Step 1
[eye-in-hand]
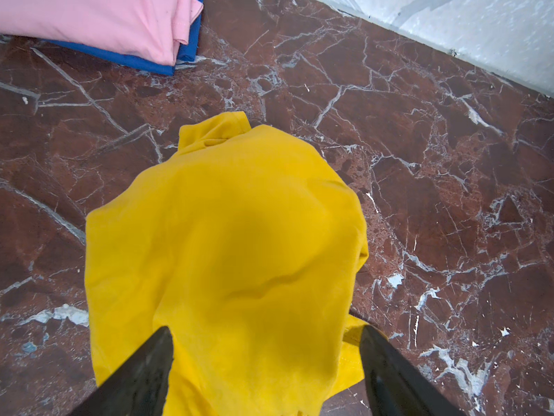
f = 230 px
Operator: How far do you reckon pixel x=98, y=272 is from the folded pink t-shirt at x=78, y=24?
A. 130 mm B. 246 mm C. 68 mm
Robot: B
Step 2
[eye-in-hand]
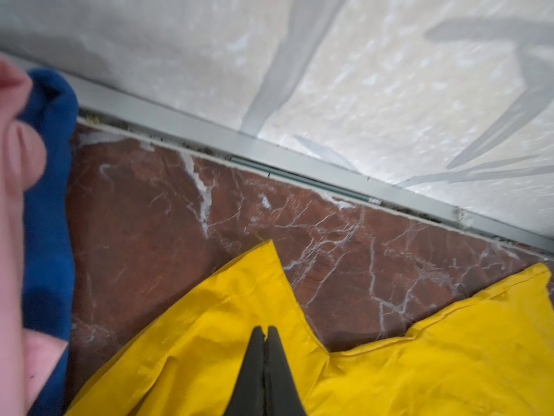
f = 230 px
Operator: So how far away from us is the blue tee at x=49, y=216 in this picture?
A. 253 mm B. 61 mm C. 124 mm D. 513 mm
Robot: C
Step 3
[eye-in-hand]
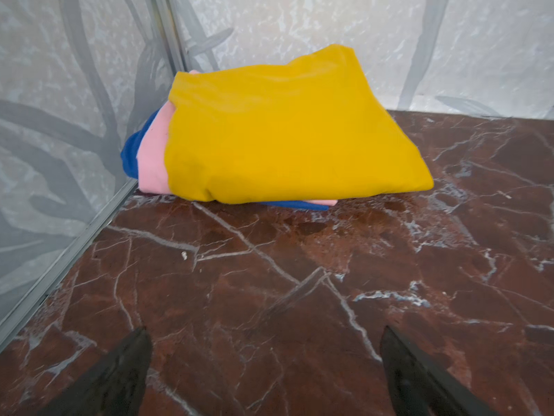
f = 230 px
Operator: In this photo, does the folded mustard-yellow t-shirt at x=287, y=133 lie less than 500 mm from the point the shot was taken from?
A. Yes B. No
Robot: A
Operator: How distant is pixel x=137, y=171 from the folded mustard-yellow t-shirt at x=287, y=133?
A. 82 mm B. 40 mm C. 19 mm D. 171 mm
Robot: D
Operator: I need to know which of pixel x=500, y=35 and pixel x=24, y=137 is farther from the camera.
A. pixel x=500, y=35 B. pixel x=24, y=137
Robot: A
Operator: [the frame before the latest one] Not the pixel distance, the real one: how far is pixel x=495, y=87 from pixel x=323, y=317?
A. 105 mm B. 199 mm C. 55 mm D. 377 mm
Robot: B
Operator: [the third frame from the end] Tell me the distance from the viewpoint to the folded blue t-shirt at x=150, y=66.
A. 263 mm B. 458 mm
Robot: A
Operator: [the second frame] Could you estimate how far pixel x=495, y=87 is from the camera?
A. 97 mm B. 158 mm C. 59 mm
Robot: B
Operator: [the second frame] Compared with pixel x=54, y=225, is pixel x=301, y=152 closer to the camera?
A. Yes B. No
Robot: B
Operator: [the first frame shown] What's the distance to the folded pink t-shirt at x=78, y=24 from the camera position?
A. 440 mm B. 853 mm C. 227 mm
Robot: C
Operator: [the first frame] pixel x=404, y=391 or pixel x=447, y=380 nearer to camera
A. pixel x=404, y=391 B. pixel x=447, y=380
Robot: A
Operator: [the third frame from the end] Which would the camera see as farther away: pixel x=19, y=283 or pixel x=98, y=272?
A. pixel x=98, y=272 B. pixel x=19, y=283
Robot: B
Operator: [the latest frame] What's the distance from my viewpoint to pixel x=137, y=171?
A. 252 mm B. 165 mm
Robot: A
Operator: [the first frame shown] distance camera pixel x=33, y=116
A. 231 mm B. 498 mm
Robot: A
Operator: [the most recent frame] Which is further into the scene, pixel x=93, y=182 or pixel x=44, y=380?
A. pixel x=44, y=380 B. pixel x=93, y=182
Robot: B
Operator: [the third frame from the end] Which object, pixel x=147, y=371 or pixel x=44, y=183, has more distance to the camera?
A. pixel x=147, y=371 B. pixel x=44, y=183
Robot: B
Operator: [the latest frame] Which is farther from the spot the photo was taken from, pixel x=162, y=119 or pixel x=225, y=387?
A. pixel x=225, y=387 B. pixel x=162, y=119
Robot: B
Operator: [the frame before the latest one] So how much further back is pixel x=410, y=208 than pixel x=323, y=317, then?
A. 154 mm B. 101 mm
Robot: B
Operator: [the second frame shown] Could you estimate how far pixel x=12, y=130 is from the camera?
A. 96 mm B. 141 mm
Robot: A
